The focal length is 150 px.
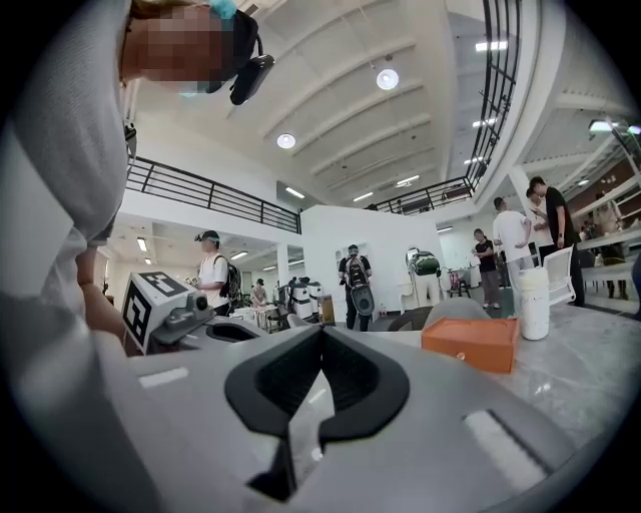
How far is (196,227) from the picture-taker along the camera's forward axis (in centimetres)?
255.2

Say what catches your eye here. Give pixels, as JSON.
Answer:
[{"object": "white bottle", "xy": [534, 301]}, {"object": "orange box", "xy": [470, 345]}]

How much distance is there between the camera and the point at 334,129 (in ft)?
15.056

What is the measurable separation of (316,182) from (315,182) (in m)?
0.059

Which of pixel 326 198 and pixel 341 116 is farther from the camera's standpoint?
pixel 326 198

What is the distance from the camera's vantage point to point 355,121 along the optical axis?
4.292 m

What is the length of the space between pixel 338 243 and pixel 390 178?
5.425 meters

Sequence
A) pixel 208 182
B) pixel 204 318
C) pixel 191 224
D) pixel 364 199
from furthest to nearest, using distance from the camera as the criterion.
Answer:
pixel 364 199
pixel 208 182
pixel 191 224
pixel 204 318

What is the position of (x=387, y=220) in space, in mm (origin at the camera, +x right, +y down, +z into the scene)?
(1544, -746, 3565)

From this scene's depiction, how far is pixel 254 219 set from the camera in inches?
158.05

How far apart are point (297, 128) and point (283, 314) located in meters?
5.774

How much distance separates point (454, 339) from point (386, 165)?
769.3cm

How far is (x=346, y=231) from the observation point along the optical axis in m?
4.134

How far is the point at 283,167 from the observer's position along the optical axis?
5344 mm

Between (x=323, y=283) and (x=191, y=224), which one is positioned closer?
(x=191, y=224)

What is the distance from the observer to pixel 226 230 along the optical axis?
305.4 cm

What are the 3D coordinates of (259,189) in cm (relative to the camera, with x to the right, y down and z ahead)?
(-204.7, -191.7, 433.5)

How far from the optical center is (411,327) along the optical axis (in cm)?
106.7
